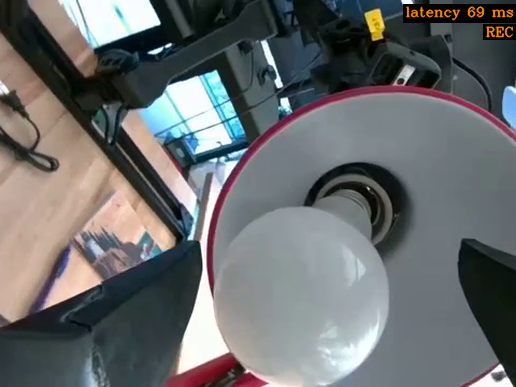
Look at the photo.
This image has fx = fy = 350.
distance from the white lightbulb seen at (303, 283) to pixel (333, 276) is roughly 0.8 cm
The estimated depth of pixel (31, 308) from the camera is 48.1 cm.
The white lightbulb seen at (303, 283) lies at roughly 8.6 cm from the camera.
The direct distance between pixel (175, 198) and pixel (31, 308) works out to 44.3 cm.
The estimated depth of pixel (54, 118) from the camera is 61.5 cm.
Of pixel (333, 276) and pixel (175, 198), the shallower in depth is pixel (333, 276).
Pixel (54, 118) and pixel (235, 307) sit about 63.8 cm from each other.
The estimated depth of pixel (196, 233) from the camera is 94.5 cm.
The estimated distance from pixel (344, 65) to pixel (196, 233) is 67.2 cm.
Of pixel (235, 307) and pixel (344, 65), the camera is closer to pixel (235, 307).
